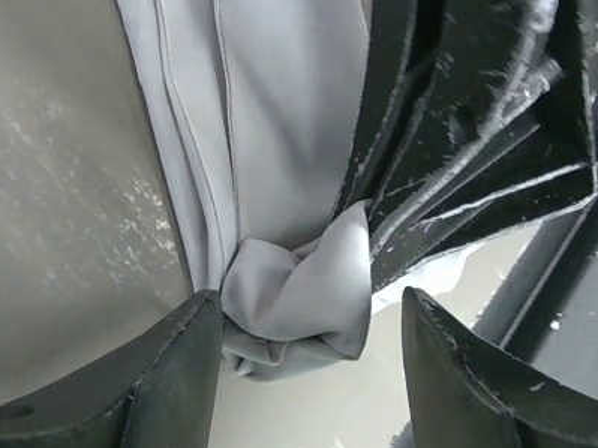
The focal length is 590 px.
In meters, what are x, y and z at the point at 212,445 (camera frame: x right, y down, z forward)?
(-0.025, 0.063, 0.164)

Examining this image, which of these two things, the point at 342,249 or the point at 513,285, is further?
the point at 513,285

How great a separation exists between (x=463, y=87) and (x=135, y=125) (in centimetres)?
8.4

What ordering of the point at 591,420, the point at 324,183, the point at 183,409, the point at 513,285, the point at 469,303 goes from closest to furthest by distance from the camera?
the point at 591,420 < the point at 183,409 < the point at 324,183 < the point at 469,303 < the point at 513,285

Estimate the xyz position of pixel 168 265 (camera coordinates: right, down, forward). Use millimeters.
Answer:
(-35, 11, 158)

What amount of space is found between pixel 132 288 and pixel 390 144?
0.075 m

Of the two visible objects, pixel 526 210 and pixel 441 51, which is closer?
pixel 441 51

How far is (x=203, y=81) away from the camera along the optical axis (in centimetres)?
16.4

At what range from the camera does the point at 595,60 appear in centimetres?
10.4

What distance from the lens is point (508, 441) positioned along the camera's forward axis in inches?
2.61

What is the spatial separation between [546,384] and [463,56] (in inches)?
2.37

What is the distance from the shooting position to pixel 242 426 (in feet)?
0.559

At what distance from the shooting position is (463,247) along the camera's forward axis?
0.173 metres

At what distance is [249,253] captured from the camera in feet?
0.531

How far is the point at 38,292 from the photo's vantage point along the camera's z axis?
138 millimetres

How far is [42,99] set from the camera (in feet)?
0.457

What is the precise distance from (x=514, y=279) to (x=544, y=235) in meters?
0.033

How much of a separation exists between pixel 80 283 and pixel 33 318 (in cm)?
1.3

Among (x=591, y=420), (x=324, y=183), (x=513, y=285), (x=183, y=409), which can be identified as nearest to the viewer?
(x=591, y=420)

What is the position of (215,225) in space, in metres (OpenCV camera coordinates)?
(-0.023, 0.000, 0.164)

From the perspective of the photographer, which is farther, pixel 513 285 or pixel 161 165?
pixel 513 285

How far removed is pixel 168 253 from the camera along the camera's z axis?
0.517ft

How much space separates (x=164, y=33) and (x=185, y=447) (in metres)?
0.104
